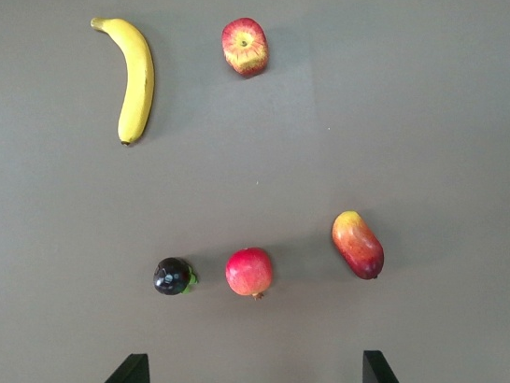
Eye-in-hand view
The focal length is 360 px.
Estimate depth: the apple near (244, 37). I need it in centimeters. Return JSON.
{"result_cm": 51.4}

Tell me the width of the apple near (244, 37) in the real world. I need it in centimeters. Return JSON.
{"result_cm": 6.2}

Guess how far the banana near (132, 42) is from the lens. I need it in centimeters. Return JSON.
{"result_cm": 54.1}

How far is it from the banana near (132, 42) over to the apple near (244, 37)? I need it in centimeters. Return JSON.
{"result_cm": 17.4}

